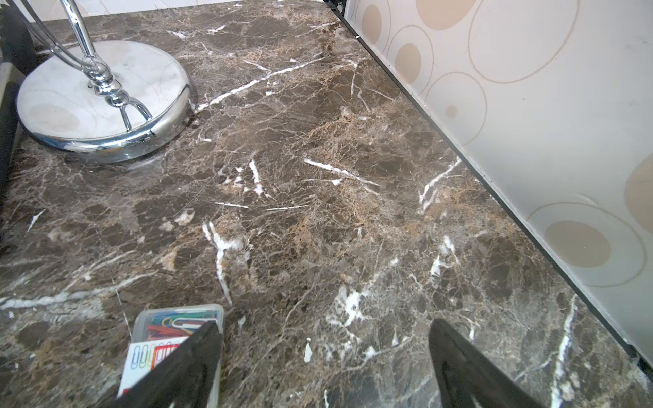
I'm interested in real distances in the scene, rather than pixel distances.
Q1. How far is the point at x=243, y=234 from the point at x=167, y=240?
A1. Just about 2.4in.

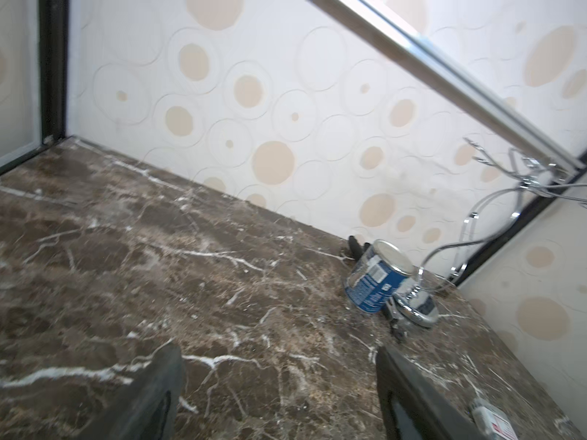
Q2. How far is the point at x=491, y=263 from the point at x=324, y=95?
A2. Just about 30.4in.

